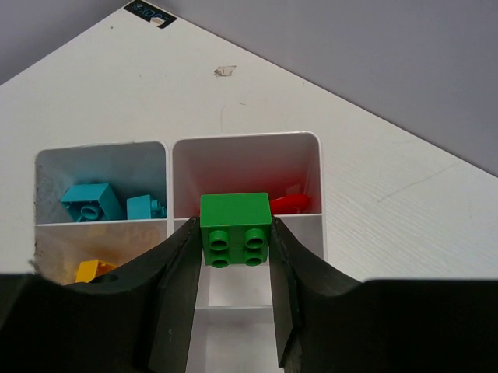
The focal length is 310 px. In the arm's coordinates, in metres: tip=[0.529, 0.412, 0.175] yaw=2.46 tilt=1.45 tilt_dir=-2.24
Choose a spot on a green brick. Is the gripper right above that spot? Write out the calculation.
Green brick: pixel (236, 221)
Where the gripper would land: (236, 224)
Offset right in the image ≈ 0.002 m
Offset up in the image ≈ -0.006 m
Image right, in the arm's axes = (cos(yaw), sin(yaw)) = (cos(2.46), sin(2.46)) = (-0.777, 0.630)
Image up, in the arm's axes = (-sin(yaw), cos(yaw)) = (-0.630, -0.777)
Move = offset right × image right + offset up × image up = 0.002 × (-0.777, 0.630) + (-0.006) × (-0.630, -0.777) = (0.002, 0.006) m
Target = tip + move = (0.529, 0.412) + (0.002, 0.006) = (0.531, 0.418) m
Distance to move = √(0.002² + 0.006²) = 0.006 m
Lined up (within 0.02 m)? 0.006 < 0.02, so yes
